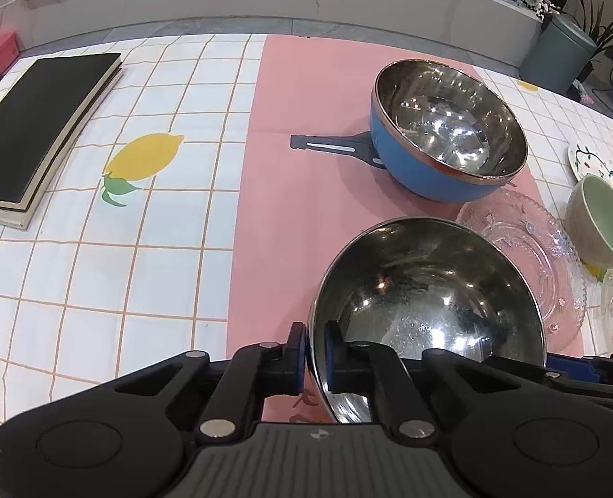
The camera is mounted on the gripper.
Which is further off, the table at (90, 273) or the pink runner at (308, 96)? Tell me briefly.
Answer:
The pink runner, I'd say.
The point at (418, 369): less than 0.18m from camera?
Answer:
yes
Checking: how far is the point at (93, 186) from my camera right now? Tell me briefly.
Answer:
Around 0.237m.
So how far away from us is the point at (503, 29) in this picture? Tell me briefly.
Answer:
1.090m.
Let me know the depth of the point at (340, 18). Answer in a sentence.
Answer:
That's 1.151m.
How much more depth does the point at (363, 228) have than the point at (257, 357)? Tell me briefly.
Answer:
Close to 0.149m.
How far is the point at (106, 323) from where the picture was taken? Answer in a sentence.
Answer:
The point at (106, 323) sits about 0.192m away.
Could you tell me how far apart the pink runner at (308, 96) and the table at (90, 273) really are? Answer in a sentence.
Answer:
It comes to 0.250m.
